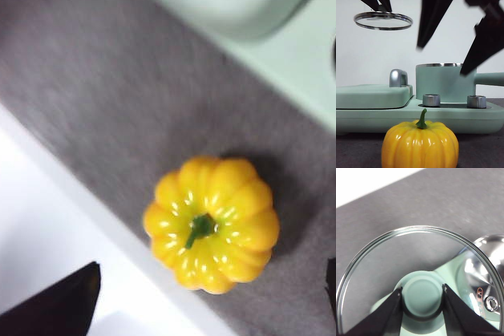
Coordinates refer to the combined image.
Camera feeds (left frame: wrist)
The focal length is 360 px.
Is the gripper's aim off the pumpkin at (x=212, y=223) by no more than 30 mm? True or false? True
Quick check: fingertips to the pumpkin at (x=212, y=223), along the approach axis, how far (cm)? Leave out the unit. 7.4
